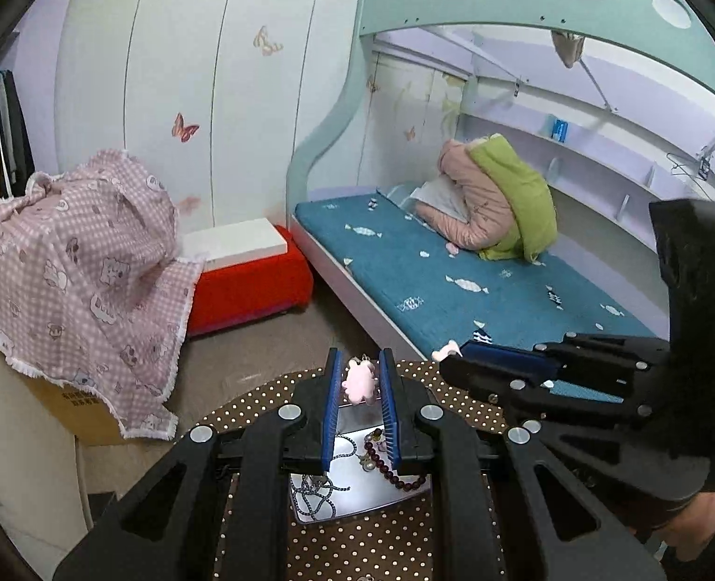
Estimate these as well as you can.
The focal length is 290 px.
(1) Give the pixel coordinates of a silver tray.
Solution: (359, 501)
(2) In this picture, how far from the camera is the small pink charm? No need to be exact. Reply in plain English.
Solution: The camera is 12cm from the small pink charm.
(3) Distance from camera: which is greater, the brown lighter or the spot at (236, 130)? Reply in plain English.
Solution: This image doesn't seem to have a brown lighter in it.
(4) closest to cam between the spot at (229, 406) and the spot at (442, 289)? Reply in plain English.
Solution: The spot at (229, 406) is closer.
